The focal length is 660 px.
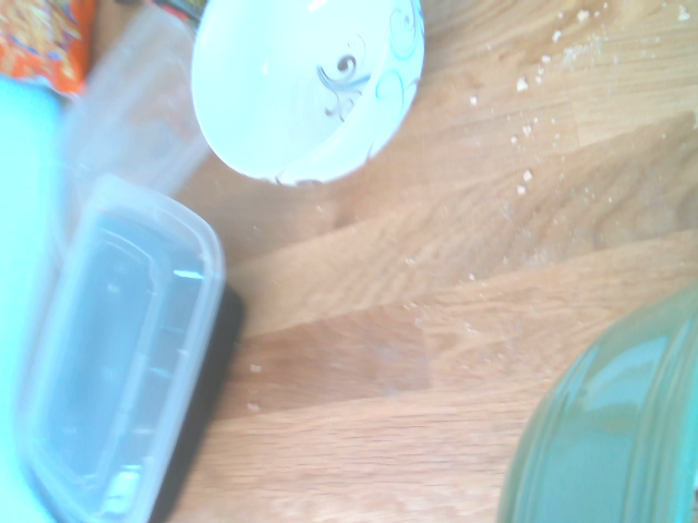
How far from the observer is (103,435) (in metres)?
0.426

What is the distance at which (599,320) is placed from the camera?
30.8 cm

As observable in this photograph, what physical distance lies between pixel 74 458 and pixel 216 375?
0.109 meters

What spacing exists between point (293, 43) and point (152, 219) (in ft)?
0.479

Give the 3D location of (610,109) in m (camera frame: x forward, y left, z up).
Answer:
(0.318, -0.125, 0.074)

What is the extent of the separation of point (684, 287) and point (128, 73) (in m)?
0.460

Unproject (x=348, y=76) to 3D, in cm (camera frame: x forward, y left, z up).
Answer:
(40.9, 0.0, 11.6)

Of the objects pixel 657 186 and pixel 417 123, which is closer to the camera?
pixel 657 186

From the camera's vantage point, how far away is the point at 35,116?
24.37 inches

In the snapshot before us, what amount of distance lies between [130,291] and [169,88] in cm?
18.4

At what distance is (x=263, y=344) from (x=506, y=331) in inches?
6.58

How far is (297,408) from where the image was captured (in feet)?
1.335

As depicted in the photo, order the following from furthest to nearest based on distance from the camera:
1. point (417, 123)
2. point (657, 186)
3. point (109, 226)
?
point (109, 226) → point (417, 123) → point (657, 186)

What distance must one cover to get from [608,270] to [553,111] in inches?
3.37

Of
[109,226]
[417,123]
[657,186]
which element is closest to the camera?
[657,186]

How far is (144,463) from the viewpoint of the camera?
15.76 inches

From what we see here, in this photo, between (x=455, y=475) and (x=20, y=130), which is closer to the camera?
(x=455, y=475)

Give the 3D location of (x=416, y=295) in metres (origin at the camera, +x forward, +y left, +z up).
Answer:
(0.366, -0.038, -0.018)

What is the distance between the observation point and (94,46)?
609 millimetres

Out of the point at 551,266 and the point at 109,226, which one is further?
the point at 109,226

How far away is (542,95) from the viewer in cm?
33.9

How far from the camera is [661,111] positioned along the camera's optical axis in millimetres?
304

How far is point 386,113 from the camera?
13.14 inches
